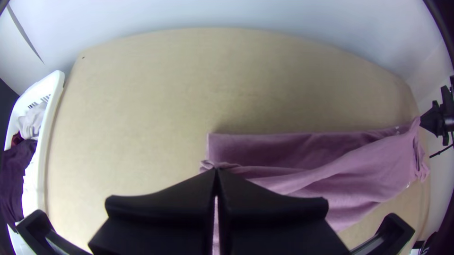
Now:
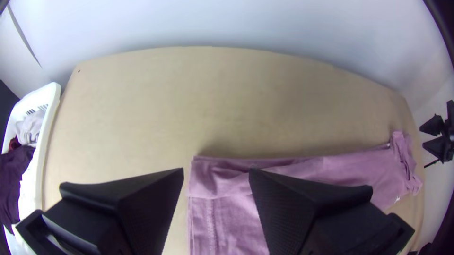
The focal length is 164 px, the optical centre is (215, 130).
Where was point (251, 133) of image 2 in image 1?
[265, 108]
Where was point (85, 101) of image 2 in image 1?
[91, 86]
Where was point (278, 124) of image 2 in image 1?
[290, 100]
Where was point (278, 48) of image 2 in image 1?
[283, 31]
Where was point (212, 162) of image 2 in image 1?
[231, 137]
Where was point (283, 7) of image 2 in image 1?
out of view
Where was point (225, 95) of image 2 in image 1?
[236, 71]
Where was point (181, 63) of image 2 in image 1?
[189, 43]
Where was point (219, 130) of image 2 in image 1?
[233, 105]
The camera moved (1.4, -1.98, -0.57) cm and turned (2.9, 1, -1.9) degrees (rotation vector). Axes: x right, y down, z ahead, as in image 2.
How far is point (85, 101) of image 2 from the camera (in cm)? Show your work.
Same point in image 1: (91, 86)
Lens distortion: too large to triangulate
Depth ≈ 20.6 cm
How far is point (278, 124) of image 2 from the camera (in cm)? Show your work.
Same point in image 1: (290, 100)
Lens distortion: too large to triangulate
Depth ≈ 21.2 cm
